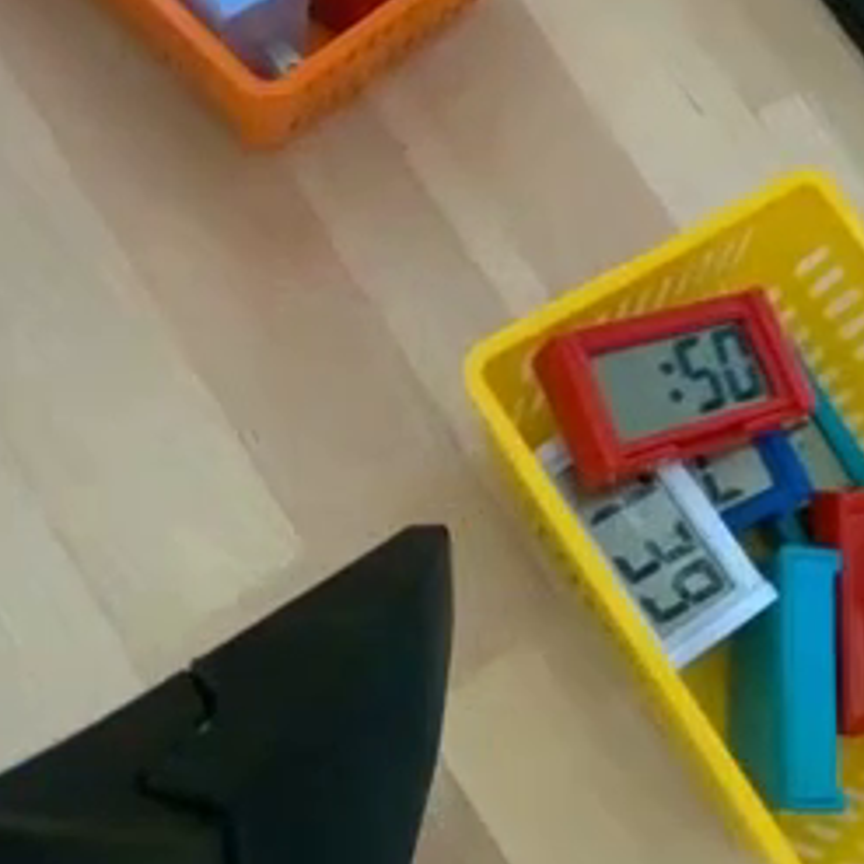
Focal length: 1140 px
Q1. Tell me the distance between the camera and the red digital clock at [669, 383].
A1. Roughly 271 millimeters from the viewpoint.

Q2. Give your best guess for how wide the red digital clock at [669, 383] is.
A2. Just about 35 millimeters.

